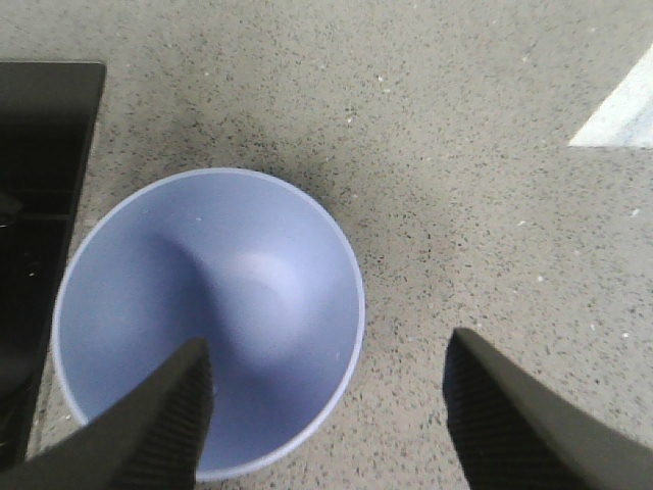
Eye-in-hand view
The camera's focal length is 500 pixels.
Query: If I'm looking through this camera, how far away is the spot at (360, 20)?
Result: 38.4 centimeters
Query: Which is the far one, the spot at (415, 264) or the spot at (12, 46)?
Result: the spot at (12, 46)
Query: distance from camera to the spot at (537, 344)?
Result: 30.0 centimeters
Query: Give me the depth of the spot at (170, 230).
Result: 27.7 centimeters
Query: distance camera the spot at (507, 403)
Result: 8.3 centimeters
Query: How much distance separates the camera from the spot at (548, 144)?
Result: 34.4 centimeters
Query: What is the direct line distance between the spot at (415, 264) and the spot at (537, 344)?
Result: 8.5 centimeters
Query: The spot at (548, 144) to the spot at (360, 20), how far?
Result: 16.7 centimeters
